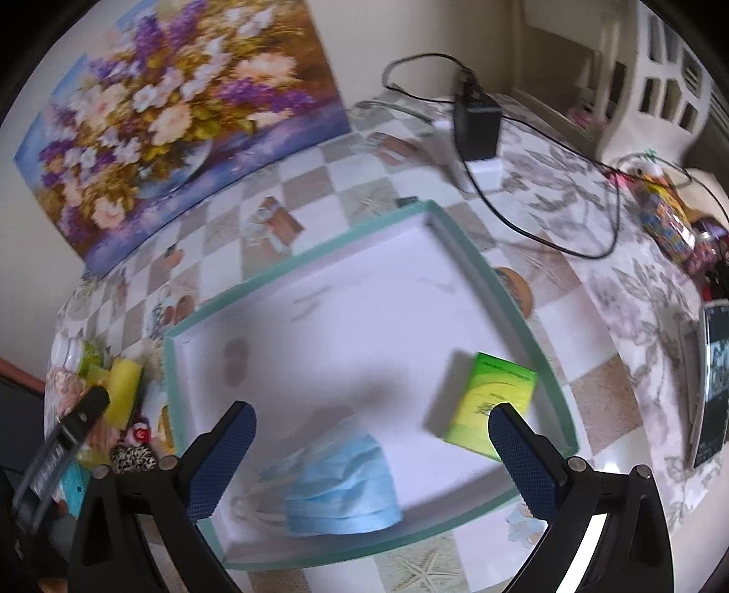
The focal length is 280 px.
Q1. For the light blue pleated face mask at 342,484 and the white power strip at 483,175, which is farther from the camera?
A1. white power strip

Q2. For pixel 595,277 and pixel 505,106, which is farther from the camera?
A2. pixel 505,106

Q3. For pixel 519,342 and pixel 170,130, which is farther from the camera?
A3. pixel 170,130

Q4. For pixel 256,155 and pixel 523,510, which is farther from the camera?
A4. pixel 256,155

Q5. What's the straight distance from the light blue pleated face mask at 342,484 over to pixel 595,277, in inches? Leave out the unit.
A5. 10.8

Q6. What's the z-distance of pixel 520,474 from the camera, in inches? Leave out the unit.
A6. 2.9

